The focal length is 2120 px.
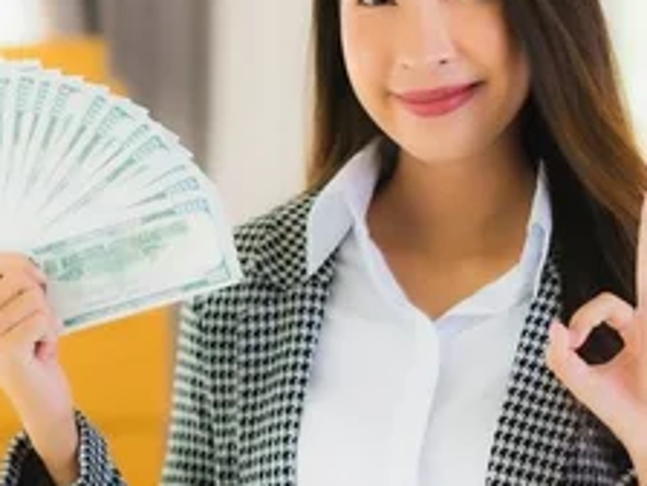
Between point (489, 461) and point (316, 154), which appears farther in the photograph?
point (316, 154)

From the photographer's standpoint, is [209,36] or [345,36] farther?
[209,36]

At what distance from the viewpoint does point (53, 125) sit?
4.86 ft

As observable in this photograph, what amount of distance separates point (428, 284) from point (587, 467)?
194mm

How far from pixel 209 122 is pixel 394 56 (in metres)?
3.04

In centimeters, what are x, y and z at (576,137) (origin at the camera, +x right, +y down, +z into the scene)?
(17, -7, 145)

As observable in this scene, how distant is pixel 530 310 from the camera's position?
142 cm

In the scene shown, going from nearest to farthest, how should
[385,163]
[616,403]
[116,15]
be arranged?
1. [616,403]
2. [385,163]
3. [116,15]

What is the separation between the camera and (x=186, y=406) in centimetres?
153

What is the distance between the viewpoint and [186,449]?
1529mm

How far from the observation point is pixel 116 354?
3686mm

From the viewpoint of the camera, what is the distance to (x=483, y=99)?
1451 millimetres

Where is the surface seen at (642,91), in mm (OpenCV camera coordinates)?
(791, -375, 5289)

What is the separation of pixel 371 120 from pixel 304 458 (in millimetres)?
297

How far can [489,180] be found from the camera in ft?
5.02

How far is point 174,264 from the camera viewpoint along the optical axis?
1473mm

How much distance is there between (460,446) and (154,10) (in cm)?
306

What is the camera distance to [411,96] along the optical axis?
4.76 ft

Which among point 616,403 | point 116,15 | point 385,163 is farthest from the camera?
point 116,15

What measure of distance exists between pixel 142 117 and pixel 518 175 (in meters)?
0.28

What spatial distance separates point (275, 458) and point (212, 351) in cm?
13

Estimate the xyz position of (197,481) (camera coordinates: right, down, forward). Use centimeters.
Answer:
(-9, 17, 153)

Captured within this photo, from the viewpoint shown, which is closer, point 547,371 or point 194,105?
point 547,371
